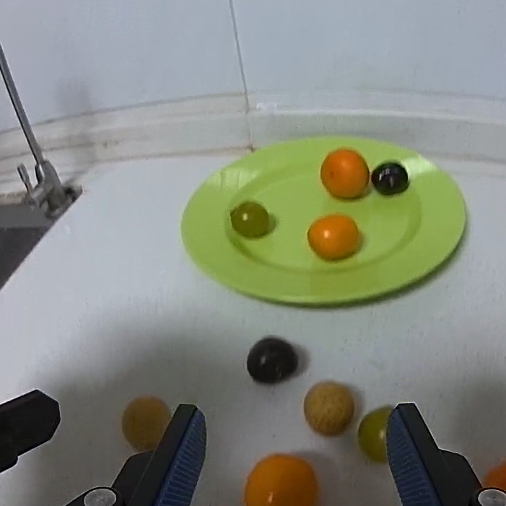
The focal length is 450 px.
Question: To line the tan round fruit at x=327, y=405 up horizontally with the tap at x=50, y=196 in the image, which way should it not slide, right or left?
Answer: Right.

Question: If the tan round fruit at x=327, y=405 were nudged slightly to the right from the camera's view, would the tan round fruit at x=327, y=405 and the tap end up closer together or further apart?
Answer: Further apart.

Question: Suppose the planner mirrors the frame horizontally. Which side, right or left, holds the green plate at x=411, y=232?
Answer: Left.

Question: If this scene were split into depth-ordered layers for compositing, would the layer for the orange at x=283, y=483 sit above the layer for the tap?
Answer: Yes.

